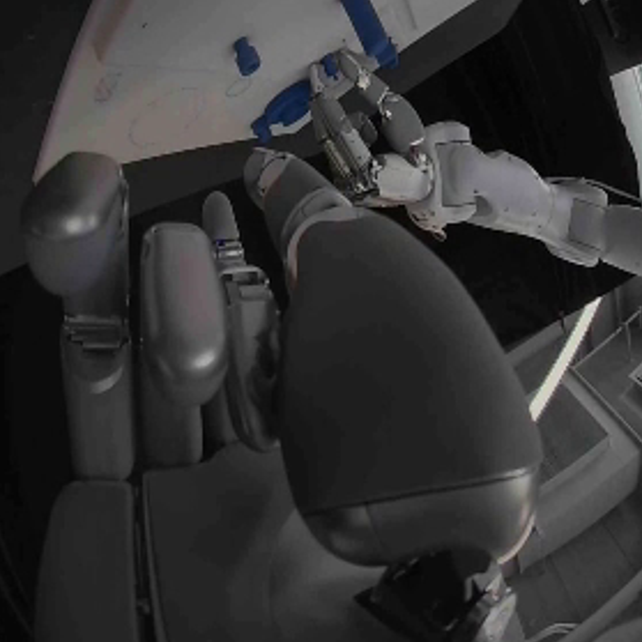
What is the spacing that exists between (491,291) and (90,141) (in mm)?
1418

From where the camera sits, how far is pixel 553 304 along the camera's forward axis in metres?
1.254

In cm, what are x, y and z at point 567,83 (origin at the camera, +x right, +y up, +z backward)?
(112.7, 77.8, -95.6)

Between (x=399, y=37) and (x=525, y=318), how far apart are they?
1380 millimetres

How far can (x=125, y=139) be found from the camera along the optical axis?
16.9 centimetres

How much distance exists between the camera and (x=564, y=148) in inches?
42.75

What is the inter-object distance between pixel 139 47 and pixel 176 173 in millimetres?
238

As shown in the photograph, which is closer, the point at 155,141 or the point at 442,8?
the point at 155,141

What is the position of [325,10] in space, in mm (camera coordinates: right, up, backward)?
(5, 148, -146)

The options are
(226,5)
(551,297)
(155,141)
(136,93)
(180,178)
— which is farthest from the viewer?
(551,297)

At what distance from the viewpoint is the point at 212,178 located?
0.416 metres

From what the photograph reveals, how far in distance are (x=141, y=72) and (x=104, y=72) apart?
2.3 cm

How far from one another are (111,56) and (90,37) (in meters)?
0.015

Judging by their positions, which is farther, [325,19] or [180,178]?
[180,178]

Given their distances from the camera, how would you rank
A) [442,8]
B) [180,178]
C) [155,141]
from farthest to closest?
1. [180,178]
2. [442,8]
3. [155,141]

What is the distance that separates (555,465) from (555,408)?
1.283ft

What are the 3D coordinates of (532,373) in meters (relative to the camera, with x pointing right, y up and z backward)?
(1.747, -0.412, -2.260)

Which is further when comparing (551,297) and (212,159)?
(551,297)

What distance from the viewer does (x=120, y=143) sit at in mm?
170

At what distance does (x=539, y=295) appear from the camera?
1.242 m

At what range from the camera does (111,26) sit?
0.075 metres

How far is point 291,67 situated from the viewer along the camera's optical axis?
8.57 inches

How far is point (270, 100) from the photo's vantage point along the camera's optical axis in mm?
265
